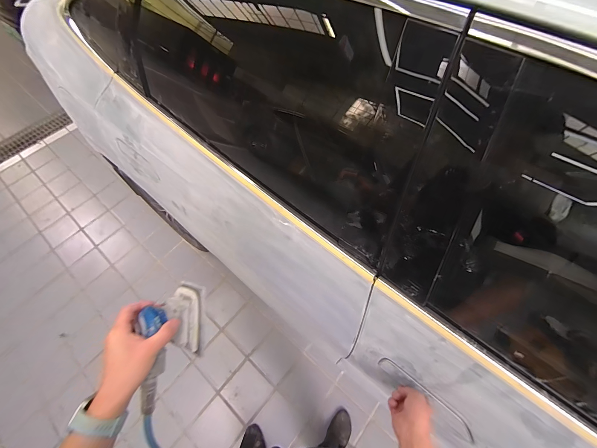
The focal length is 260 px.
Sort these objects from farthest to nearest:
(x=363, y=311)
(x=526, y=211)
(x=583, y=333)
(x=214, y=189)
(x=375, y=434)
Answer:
(x=583, y=333), (x=375, y=434), (x=526, y=211), (x=214, y=189), (x=363, y=311)

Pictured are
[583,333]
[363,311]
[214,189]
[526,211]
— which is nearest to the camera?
[363,311]

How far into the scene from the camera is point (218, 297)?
1.54 m

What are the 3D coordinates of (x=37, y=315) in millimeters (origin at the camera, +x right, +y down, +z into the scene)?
(-1468, 517, 1491)

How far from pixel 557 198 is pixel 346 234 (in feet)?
3.05

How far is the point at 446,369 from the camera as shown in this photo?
1.661ft

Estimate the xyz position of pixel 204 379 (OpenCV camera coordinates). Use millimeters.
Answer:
(-484, 804, 1371)

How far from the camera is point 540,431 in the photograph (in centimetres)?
44.9

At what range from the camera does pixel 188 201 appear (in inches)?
31.88

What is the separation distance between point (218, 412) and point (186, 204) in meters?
1.09

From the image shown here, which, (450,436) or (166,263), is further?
(166,263)

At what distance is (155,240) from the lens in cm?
175.6

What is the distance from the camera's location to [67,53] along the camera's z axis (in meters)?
0.92

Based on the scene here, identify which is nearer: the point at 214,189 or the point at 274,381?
the point at 214,189

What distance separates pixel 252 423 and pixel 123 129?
53.58 inches

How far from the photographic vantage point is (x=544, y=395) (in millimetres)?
439

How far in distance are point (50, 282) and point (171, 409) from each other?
1048mm

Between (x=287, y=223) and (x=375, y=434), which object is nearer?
(x=287, y=223)

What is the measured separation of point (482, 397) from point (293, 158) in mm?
1016

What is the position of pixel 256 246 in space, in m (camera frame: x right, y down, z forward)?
(-0.115, 0.061, 0.719)

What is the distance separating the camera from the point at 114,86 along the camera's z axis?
0.84 metres

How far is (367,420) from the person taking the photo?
1227 mm

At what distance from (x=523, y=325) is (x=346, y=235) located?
1.62 meters
